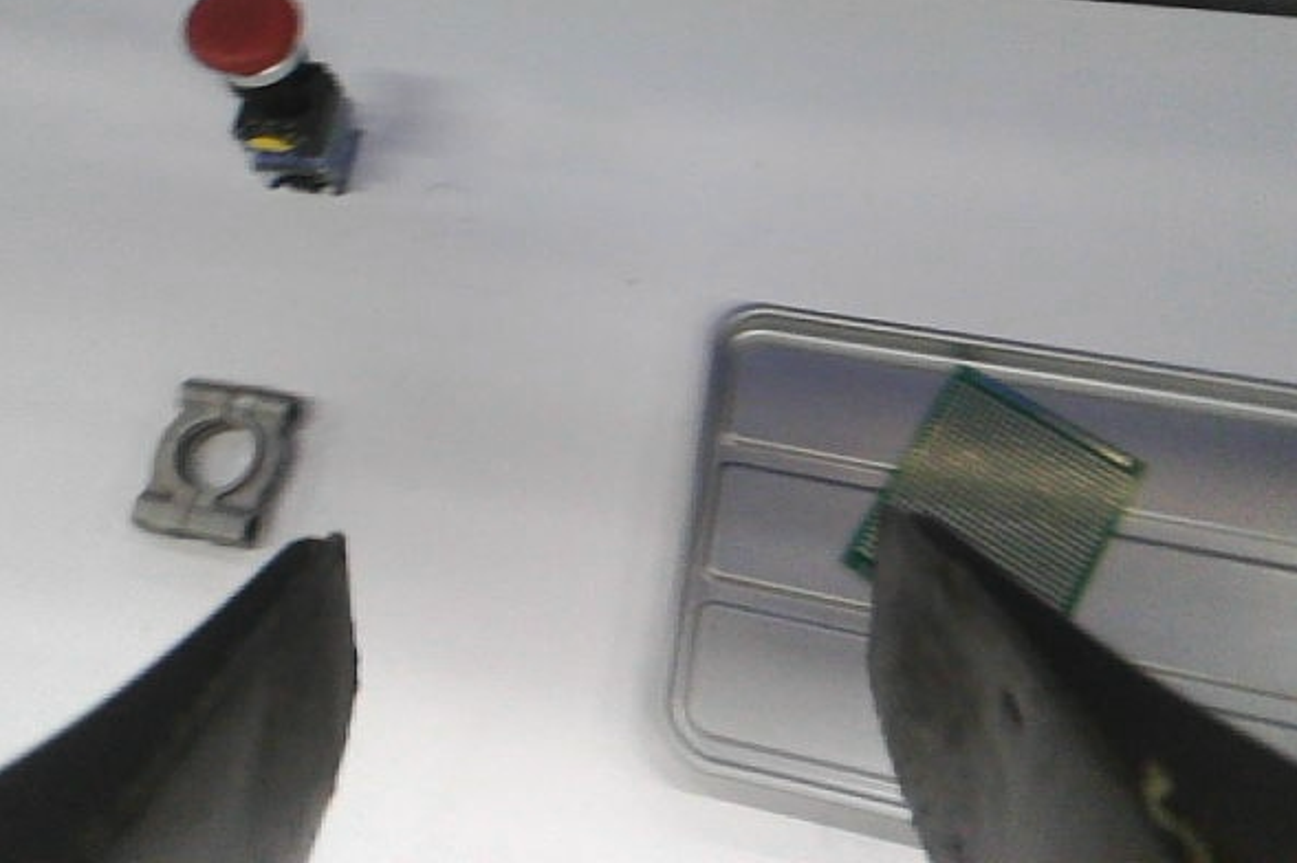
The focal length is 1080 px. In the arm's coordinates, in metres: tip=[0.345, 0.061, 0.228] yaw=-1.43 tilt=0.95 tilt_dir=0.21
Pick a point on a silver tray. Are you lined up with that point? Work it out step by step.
Silver tray: pixel (820, 399)
Going straight down, the gripper lands at: (698, 857)
Gap right in the image ~ 0.049 m
Gap up in the image ~ 0.127 m
Image right, in the arm's axes = (cos(yaw), sin(yaw)) = (cos(-1.43), sin(-1.43)) = (0.140, -0.990)
Image up, in the arm's axes = (-sin(yaw), cos(yaw)) = (0.990, 0.140)
Move = gap right * image right + gap up * image up = 0.049 * (0.140, -0.990) + 0.127 * (0.990, 0.140) = (0.133, -0.031) m
Target = tip + move = (0.345, 0.061) + (0.133, -0.031) = (0.478, 0.030) m
Distance to move = sqrt(0.133**2 + (-0.031)**2) = 0.137 m
Lined up (within 0.02 m)? 0.137 >= 0.02, so no
